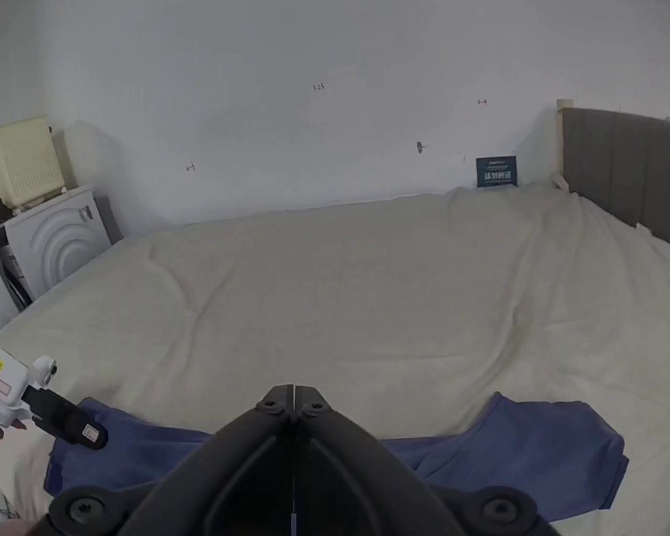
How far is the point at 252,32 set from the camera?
0.893 meters

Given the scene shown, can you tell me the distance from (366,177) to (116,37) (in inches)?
55.71

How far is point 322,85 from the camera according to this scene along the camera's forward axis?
981mm

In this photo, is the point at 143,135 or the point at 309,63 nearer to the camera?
the point at 309,63

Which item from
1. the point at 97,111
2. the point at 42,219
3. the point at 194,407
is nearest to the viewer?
the point at 194,407

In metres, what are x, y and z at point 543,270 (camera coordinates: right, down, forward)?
(0.408, 0.007, 0.499)

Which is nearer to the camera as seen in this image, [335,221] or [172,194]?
[335,221]

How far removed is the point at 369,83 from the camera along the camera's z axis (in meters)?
0.960

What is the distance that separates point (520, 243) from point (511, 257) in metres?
0.076

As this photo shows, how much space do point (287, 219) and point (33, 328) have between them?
0.925 m

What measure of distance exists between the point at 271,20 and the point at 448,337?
1196mm

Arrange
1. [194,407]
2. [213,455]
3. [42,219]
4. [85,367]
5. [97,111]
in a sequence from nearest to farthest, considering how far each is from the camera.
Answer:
[213,455] < [194,407] < [85,367] < [42,219] < [97,111]

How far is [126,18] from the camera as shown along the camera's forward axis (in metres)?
0.837

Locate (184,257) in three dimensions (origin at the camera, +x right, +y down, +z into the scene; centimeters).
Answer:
(-46.5, -3.1, 84.6)

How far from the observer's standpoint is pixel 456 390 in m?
0.336

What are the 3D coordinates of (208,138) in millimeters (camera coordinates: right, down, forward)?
(-528, -555, 1122)

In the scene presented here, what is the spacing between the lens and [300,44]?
90.8 cm

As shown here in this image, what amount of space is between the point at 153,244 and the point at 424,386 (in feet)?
3.598

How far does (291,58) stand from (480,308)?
1.052 meters

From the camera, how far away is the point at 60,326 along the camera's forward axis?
1.853ft

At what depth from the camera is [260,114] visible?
105.6 cm

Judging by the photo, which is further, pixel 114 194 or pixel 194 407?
pixel 114 194

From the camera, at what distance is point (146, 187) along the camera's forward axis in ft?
4.166
